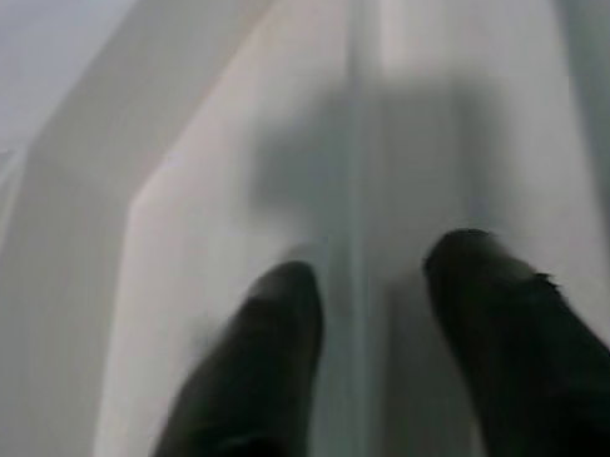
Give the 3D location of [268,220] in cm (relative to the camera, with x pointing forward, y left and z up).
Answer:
(13.9, 1.0, 0.2)

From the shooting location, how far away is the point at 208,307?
13.1 cm

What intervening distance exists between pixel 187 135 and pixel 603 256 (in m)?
0.118

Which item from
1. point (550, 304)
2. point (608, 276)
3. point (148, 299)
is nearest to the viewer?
point (550, 304)

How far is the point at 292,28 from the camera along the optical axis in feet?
0.521

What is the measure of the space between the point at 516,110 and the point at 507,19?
0.030 metres

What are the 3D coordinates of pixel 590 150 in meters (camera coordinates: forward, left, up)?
(0.116, -0.068, 0.018)

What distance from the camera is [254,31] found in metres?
0.159

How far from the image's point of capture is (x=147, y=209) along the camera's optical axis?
0.492ft

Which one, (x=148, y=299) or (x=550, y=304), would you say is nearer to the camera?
(x=550, y=304)

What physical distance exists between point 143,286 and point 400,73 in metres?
0.093

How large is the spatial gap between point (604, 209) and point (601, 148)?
16 millimetres

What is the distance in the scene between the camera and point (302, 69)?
0.513ft

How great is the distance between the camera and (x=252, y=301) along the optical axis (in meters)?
0.081

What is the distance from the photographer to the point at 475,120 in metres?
0.129

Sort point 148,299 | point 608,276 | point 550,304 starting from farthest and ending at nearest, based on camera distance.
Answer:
point 148,299 > point 608,276 > point 550,304

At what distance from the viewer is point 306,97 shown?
0.152 m

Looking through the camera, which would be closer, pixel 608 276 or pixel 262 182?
pixel 608 276

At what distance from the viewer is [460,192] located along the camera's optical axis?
12.2cm

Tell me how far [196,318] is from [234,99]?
0.229ft

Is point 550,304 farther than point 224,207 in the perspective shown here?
No

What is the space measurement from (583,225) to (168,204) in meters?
0.110

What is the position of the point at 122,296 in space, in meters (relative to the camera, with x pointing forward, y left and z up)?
(0.144, 0.050, -0.019)
